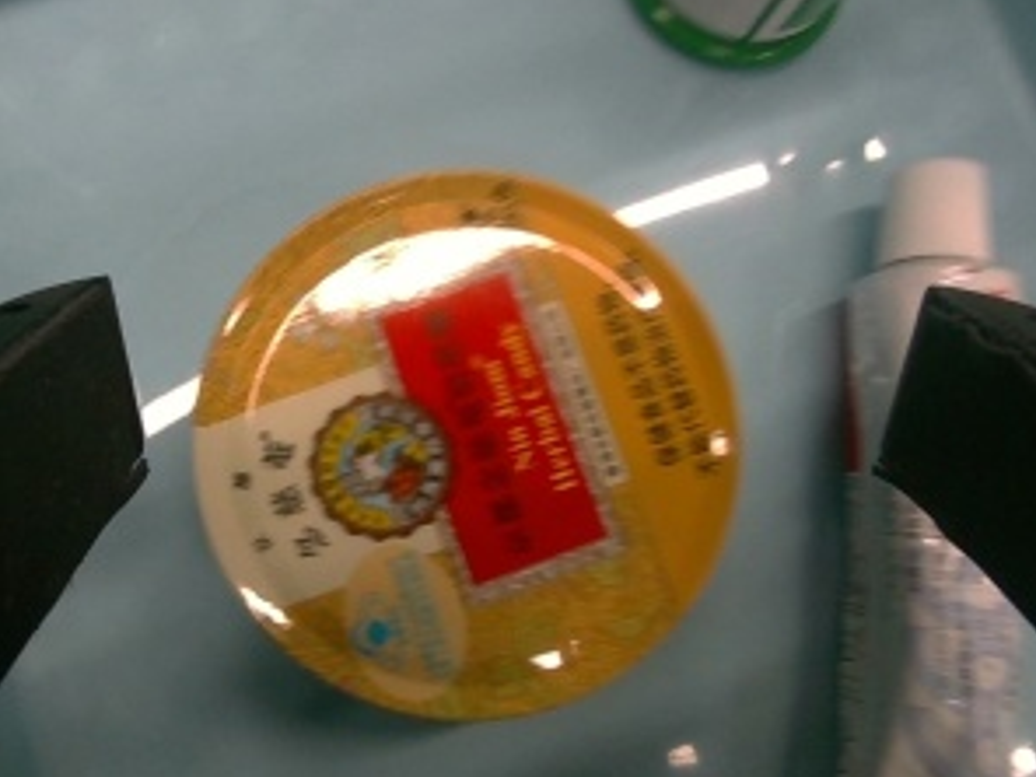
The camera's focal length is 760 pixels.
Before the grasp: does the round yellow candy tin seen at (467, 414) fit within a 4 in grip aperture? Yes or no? Yes.
